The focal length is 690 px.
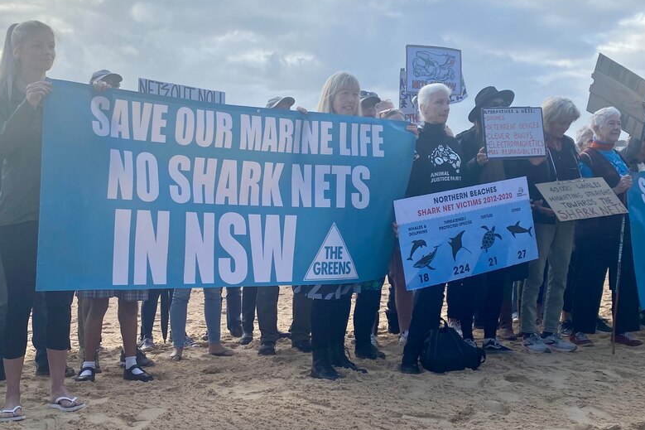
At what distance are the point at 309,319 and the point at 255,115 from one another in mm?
2017

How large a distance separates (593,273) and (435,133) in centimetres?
218

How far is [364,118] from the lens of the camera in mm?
5088

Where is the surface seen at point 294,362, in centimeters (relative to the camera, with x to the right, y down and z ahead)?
(-22, 113, 531)

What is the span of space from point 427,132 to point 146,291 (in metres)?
2.36

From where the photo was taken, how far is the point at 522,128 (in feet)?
17.9

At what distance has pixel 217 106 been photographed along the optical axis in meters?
4.56

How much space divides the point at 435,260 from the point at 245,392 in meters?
1.61

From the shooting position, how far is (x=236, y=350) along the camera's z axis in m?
5.87

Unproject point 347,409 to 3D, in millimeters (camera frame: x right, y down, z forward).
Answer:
(145, 1135, 4054)

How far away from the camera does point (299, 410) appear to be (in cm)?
403

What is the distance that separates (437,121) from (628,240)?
8.42 ft

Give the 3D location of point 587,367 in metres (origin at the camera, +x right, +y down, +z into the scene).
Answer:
(2.00, 1.15, 5.24)

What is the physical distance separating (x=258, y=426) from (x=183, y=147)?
70.2 inches

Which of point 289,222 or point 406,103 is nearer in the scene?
point 289,222

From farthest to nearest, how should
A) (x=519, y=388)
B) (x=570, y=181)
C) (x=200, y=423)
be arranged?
1. (x=570, y=181)
2. (x=519, y=388)
3. (x=200, y=423)

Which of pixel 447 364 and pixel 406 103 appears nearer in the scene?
pixel 447 364

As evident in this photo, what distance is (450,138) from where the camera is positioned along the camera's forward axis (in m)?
5.26

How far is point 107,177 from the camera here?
4148 millimetres

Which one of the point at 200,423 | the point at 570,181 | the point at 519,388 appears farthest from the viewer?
the point at 570,181

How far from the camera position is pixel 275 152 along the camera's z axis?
15.5 ft

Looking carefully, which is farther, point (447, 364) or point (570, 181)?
point (570, 181)

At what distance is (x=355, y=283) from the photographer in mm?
5075
